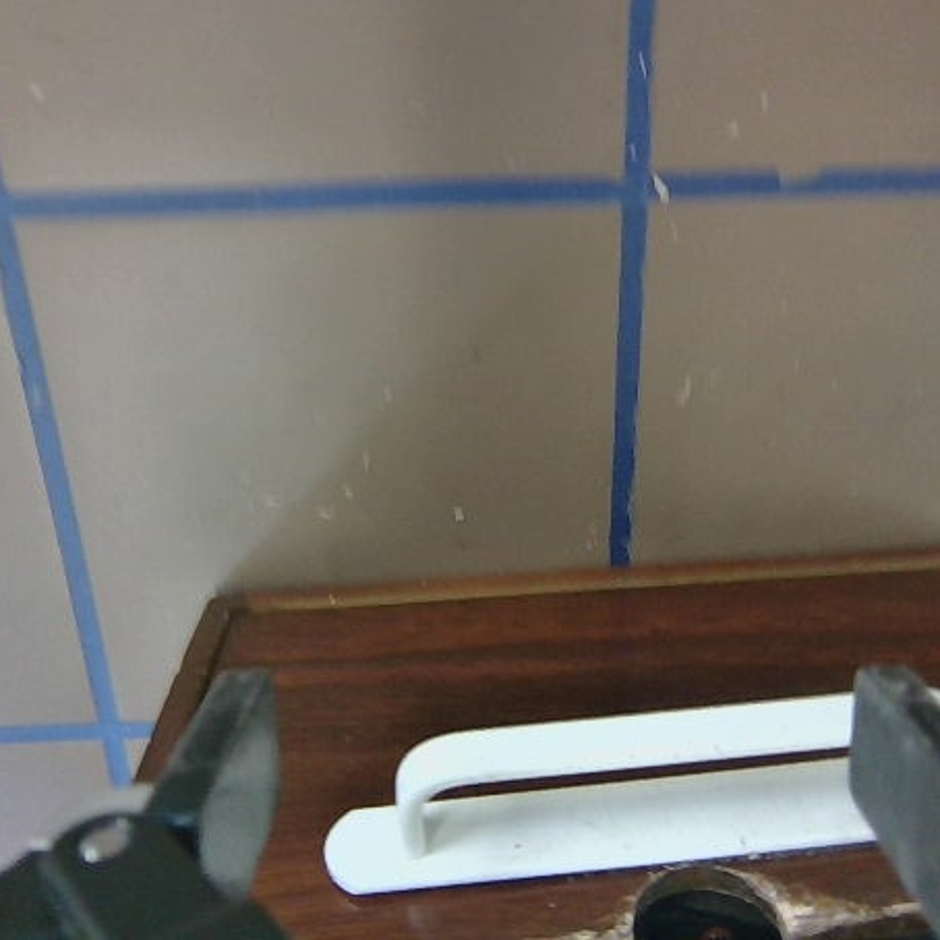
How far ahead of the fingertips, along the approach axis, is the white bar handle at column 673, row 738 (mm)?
It's 128 mm.

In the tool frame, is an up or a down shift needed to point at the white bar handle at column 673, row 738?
The gripper should go down.

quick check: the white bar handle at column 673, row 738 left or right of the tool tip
Right, no doubt.

